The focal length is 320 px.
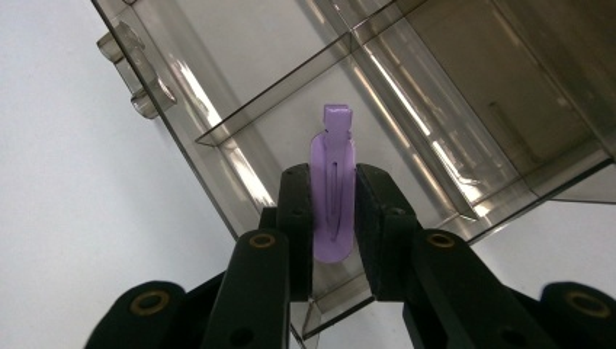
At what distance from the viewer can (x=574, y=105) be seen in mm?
110

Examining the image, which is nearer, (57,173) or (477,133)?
(477,133)

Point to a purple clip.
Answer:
(333, 191)

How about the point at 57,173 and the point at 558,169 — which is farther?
the point at 57,173

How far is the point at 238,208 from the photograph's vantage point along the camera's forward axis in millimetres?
125

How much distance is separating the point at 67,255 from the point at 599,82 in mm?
216

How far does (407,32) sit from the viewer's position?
0.117 m

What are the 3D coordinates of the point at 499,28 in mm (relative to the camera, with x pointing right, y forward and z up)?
(69, 113, 53)

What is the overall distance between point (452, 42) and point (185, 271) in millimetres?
135

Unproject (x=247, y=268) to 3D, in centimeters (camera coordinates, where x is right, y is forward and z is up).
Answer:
(-1.2, 6.2, -1.9)

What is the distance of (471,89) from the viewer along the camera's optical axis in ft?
0.374

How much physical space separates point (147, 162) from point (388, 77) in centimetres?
10.2

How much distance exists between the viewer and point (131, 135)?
0.131 m

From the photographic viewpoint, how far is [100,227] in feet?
0.432

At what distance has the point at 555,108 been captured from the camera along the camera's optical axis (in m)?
0.111

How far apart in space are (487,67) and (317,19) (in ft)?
0.214

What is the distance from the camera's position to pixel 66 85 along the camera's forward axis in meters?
0.134
